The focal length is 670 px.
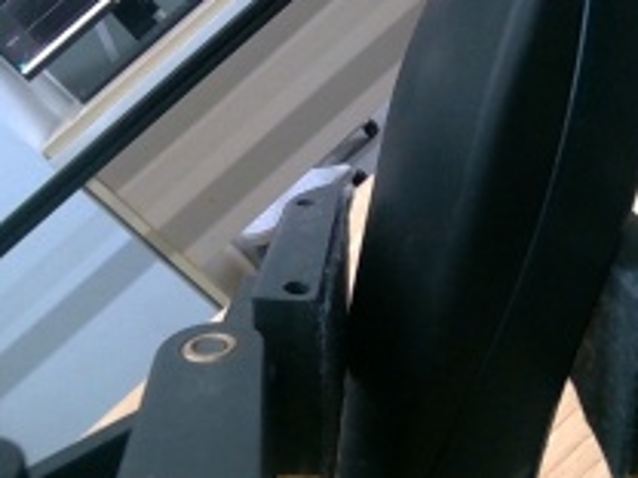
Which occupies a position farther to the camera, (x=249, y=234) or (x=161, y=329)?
(x=249, y=234)

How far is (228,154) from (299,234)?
4.848ft

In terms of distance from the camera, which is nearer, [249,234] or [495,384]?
[495,384]

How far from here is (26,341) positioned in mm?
1492

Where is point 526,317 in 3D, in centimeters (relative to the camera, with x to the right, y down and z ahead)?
(2.4, 0.9, 7.5)

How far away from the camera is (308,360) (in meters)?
0.08

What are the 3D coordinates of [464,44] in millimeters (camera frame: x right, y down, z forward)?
(18, -23, 78)

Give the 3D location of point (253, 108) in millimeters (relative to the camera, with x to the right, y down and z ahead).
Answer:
(-147, -299, 1529)

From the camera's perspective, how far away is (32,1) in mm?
1705

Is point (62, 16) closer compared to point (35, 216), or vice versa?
point (35, 216)

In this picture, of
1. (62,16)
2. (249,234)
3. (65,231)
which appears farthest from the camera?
(249,234)

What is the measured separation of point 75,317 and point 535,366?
1532 mm

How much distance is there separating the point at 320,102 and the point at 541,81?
1.54m

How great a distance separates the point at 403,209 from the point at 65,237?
4.782 feet

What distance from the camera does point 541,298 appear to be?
2.95 inches

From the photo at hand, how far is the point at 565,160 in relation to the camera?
70mm

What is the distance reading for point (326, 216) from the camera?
0.332ft

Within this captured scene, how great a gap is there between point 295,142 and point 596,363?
1.52 m

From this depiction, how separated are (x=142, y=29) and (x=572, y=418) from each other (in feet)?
5.85

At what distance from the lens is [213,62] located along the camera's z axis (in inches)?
44.55

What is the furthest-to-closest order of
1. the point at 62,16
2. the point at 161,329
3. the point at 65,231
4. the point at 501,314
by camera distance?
1. the point at 62,16
2. the point at 161,329
3. the point at 65,231
4. the point at 501,314

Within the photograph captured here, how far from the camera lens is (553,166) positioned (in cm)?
7.0

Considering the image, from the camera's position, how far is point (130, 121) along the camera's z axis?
113.8 centimetres
